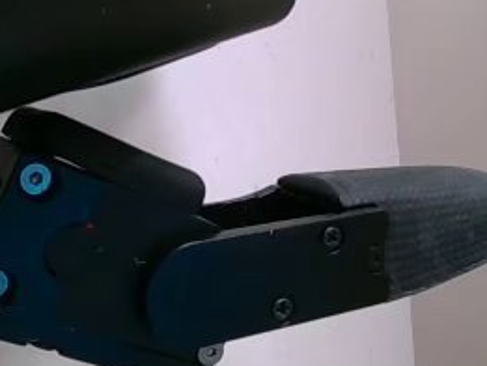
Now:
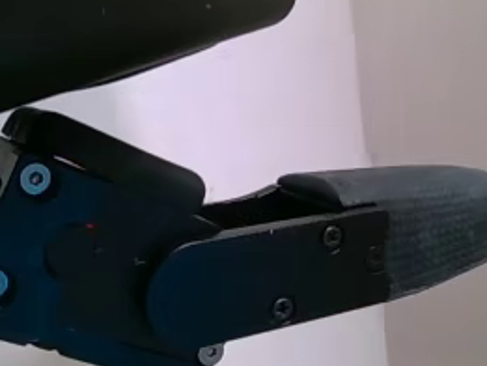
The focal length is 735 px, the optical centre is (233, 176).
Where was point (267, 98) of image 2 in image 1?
[310, 99]
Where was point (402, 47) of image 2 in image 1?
[436, 59]
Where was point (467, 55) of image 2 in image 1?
out of view
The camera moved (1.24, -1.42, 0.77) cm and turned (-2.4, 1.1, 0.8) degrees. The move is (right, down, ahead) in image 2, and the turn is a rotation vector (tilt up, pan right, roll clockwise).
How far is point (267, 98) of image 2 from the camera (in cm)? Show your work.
In image 1: (310, 99)
Lens distortion: small
Corrected for the turn = (310, 99) rotated by (2.4, -1.1, -0.8) degrees = (295, 67)
Disparity in y = 67 - 98 = -31 px
Pixels from centre = 67 - 176 = -109 px
Depth = (focal length × move down - pixels from centre × move ahead) / disparity = (735 × (-1.42) - (-109) × 0.77) / (-31) = (-1043.7 - (-83.93)) / (-31) = -959.77 / (-31) = 31.0 cm
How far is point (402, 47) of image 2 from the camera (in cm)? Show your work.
In image 1: (436, 59)
Lens distortion: small
Corrected for the turn = (436, 59) rotated by (2.4, -1.1, -0.8) degrees = (421, 25)
Disparity in y = 25 - 47 = -22 px
Pixels from centre = 25 - 176 = -151 px
Depth = (focal length × move down - pixels from centre × move ahead) / disparity = (735 × (-1.42) - (-151) × 0.77) / (-22) = (-1043.7 - (-116.27)) / (-22) = -927.43 / (-22) = 42.2 cm
